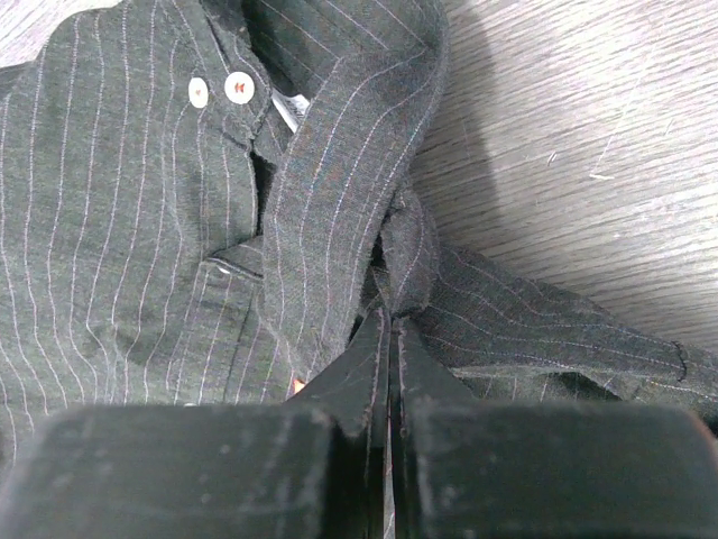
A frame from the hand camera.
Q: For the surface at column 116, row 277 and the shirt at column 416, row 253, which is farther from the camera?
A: surface at column 116, row 277
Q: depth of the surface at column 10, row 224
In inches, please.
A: 9.4
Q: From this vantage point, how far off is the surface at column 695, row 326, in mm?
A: 168
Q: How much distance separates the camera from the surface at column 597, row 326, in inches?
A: 6.3
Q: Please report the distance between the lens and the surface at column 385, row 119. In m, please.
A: 0.148
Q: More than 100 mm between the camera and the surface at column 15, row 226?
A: Yes
